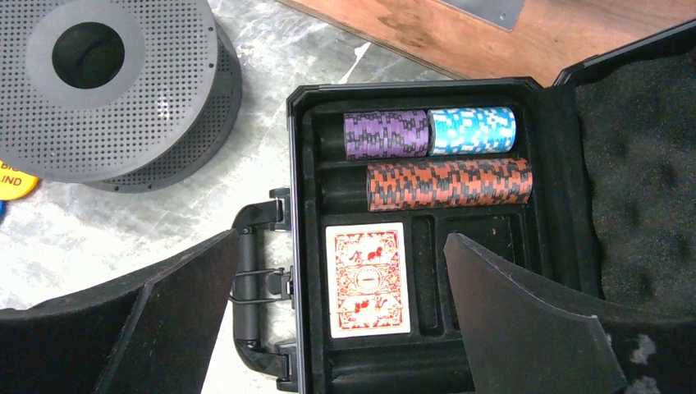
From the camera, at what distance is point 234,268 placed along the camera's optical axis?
0.146 metres

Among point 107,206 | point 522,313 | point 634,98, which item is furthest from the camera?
point 107,206

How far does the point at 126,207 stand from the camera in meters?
0.323

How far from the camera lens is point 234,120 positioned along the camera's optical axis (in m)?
0.333

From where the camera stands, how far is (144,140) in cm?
26.3

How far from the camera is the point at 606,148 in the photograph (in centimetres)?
27.4

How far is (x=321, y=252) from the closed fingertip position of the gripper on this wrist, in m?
0.149

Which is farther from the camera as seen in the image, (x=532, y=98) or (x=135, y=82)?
(x=532, y=98)

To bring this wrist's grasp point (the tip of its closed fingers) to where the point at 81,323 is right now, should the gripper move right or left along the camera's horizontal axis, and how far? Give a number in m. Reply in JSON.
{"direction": "left", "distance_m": 0.044}

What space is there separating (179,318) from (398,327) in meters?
0.223

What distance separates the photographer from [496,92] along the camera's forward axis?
0.307 m

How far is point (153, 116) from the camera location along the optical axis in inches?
10.45

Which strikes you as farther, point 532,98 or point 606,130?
point 532,98

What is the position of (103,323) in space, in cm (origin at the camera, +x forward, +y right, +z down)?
(7.0, -5.0, 2.5)

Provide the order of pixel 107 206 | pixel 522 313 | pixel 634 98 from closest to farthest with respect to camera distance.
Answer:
pixel 522 313 → pixel 634 98 → pixel 107 206

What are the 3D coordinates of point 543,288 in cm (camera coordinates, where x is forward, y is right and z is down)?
(8.6, 4.6, 2.3)

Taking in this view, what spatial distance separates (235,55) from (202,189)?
132 millimetres

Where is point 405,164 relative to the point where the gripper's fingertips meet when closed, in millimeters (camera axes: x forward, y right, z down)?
(146, 47, -44)

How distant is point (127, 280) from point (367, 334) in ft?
0.754

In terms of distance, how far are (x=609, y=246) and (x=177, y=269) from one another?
0.978 ft

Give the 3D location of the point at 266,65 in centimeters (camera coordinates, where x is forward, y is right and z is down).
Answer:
(34.2, -8.5, -12.5)

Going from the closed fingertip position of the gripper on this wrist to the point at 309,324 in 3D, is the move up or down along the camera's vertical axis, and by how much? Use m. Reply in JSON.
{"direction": "down", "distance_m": 0.082}

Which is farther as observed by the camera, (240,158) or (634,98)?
(240,158)

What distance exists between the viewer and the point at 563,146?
27.8 cm

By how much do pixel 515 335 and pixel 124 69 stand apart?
31.2 centimetres

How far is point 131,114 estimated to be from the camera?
265mm

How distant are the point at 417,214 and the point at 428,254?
0.040 meters
